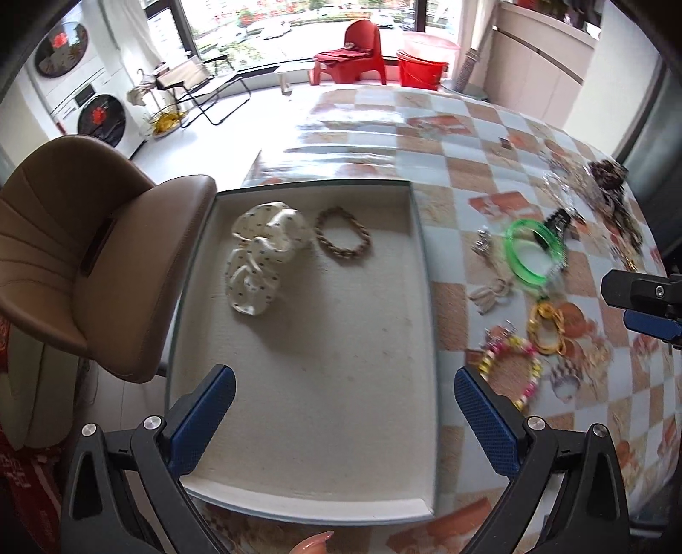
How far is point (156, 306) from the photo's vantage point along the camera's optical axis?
383mm

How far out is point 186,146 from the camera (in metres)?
1.33

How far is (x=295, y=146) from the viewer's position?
0.32m

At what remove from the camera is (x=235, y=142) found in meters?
1.26

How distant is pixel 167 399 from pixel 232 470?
0.08 metres

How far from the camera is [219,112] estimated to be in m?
1.47

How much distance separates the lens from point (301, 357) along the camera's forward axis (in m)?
0.21

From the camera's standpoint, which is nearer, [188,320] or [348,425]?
[348,425]

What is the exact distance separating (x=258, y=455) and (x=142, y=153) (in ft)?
7.68

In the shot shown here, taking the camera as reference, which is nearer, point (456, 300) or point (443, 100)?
point (456, 300)

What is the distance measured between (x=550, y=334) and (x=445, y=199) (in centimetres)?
18.7

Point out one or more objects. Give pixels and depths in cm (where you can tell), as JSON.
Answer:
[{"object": "tan padded chair", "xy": [98, 255]}, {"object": "white polka-dot scrunchie", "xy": [262, 262], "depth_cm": 19.5}, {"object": "braided brown bracelet", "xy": [343, 237]}, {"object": "red plastic chair", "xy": [364, 36]}]

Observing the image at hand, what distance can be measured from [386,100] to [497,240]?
30.6 cm

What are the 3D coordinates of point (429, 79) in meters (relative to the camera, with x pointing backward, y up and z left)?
(-1.164, 1.299, -0.522)

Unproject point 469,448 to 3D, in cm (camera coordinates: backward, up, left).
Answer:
(-16.9, -12.9, -10.3)

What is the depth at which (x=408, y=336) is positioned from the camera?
0.21 metres

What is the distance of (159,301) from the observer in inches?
15.31

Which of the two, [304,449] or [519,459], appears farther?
[304,449]
